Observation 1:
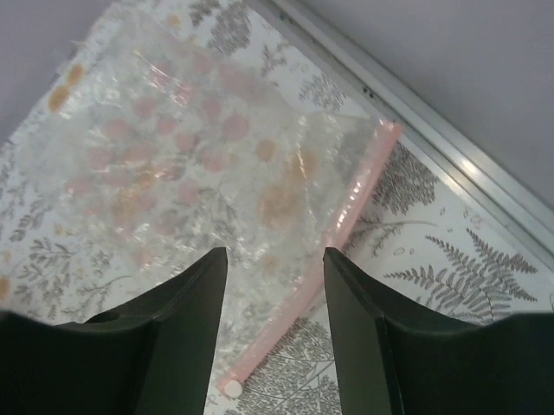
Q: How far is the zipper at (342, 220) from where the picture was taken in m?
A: 0.276 metres
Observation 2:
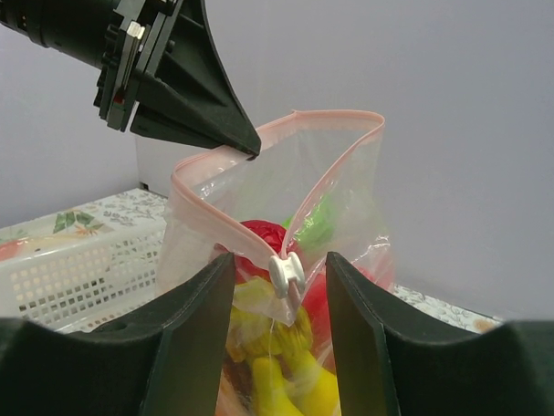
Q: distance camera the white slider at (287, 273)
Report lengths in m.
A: 0.133 metres
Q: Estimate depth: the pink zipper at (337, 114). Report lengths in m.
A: 0.273 metres
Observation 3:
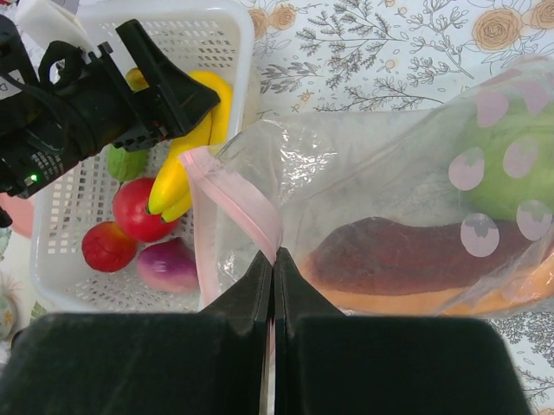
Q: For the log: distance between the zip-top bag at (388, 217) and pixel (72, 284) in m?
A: 0.374 metres
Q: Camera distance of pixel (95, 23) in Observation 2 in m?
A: 0.190 metres
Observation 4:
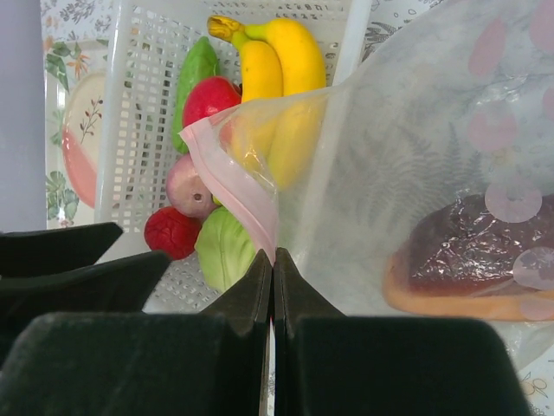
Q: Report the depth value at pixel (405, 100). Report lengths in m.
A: 0.296 metres
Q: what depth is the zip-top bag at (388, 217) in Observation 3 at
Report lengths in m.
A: 0.313 metres
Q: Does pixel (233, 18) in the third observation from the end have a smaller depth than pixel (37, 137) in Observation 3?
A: No
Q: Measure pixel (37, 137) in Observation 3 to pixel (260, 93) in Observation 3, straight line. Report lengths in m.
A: 0.240 metres
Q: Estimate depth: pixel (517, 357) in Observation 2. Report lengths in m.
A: 0.033 metres
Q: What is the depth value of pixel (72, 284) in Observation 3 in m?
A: 0.410 metres
